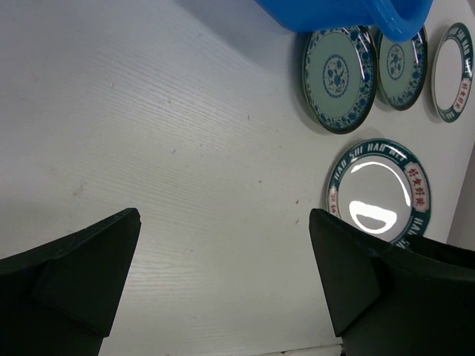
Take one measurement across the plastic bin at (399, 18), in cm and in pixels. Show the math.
Real size: about 13.4 cm
Edges: (277, 20), (424, 20)
Size in pixels = 424 - 277 = 147 px
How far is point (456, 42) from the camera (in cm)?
56.8
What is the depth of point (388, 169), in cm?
48.3
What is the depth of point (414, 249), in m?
0.416
